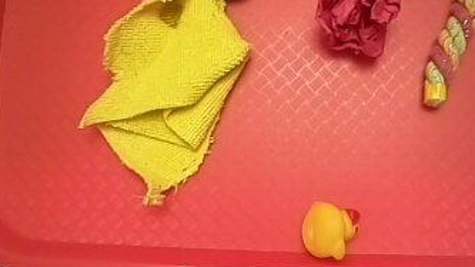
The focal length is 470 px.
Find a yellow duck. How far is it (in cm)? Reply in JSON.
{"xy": [330, 229], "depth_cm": 26.5}
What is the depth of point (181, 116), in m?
0.283
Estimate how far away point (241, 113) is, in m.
0.295
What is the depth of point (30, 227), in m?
0.296
